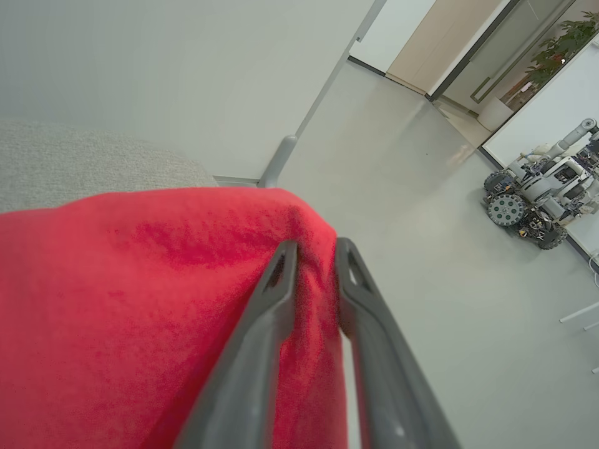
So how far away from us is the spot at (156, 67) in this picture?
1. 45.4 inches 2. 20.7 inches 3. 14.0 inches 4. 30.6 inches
2
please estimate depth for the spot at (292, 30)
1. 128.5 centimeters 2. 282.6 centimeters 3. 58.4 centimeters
3
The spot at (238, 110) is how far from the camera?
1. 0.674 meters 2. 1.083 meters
1
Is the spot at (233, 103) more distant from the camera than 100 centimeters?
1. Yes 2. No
2
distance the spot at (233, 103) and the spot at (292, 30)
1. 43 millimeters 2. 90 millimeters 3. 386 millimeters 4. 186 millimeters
4
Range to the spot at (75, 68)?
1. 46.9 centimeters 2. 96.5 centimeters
1
